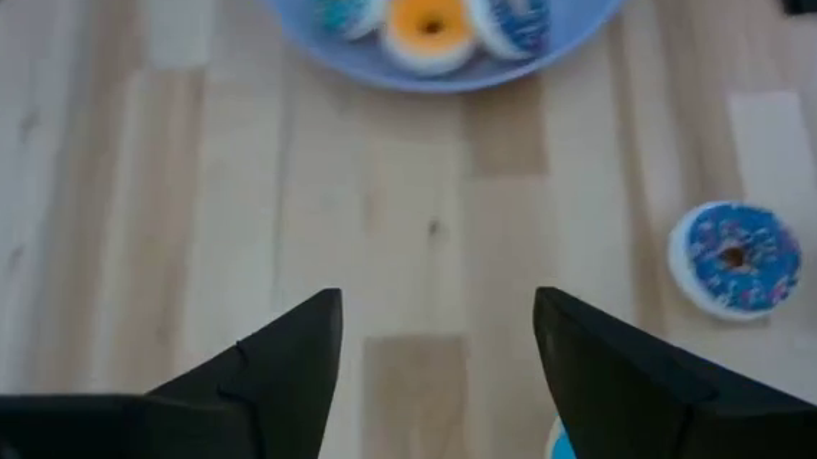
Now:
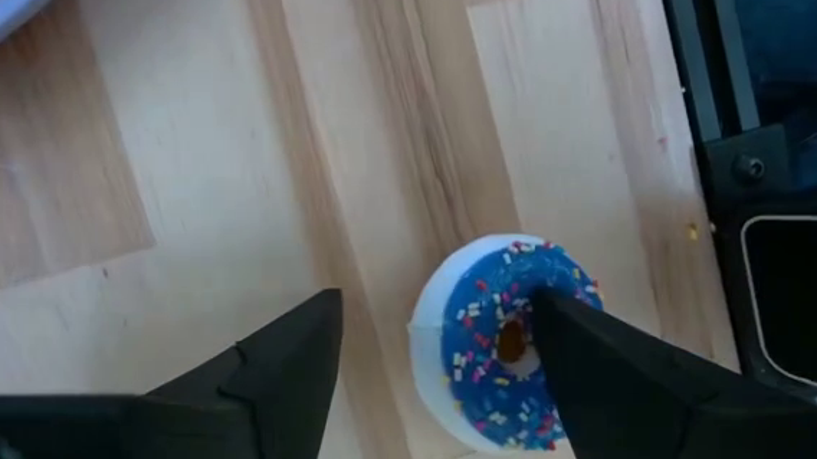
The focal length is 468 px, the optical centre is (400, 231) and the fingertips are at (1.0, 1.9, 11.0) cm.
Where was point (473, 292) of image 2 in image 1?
[708, 227]
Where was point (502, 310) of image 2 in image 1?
[728, 240]
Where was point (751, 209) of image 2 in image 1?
out of view
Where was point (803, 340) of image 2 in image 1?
out of view
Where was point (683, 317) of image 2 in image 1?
out of view
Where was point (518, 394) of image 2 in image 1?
[740, 281]
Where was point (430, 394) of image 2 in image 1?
[677, 270]
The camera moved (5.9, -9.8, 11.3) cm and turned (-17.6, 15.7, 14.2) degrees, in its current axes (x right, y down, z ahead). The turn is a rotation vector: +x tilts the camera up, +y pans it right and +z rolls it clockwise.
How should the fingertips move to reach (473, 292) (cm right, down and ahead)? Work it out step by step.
Same point in image 1: (708, 227)
Lens distortion: small
Without the rotation = (708, 227) rotated by (17.6, -15.7, -14.2) degrees = (537, 31)
Shift in y = 31 - 292 = -261 px
Pixels from centre = 31 - 231 = -200 px
Depth = (focal length × move down - pixels from centre × move ahead) / shift = (468 × (-9.8) - (-200) × 11.3) / (-261) = (-4586.4 - (-2260)) / (-261) = -2326.4 / (-261) = 8.9 cm
Right of the camera = (x - centre x) × depth / focal length = (473 - 400) × 8.9 / 468 = 1.4 cm
Down from the camera = (y - centre y) × depth / focal length = (292 - 231) × 8.9 / 468 = 1.2 cm
From the fingertips = (right, down, depth) - fingertips = (1.4, 1.2, 8.9) - (1.0, 1.9, 11.0) = (0.4, -0.7, -2.1) cm
Between the fingers? maybe
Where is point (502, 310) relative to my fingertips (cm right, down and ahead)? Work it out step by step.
Same point in image 1: (728, 240)
Lens distortion: small
Without the rotation = (728, 240) rotated by (17.6, -15.7, -14.2) degrees = (554, 40)
Shift in y = 40 - 310 = -270 px
Pixels from centre = 40 - 231 = -191 px
Depth = (focal length × move down - pixels from centre × move ahead) / shift = (468 × (-9.8) - (-191) × 11.3) / (-270) = (-4586.4 - (-2158.3)) / (-270) = -2428.1 / (-270) = 9.0 cm
Right of the camera = (x - centre x) × depth / focal length = (502 - 400) × 9.0 / 468 = 2.0 cm
Down from the camera = (y - centre y) × depth / focal length = (310 - 231) × 9.0 / 468 = 1.5 cm
From the fingertips = (right, down, depth) - fingertips = (2.0, 1.5, 9.0) - (1.0, 1.9, 11.0) = (1.0, -0.4, -2.0) cm
Between the fingers? maybe
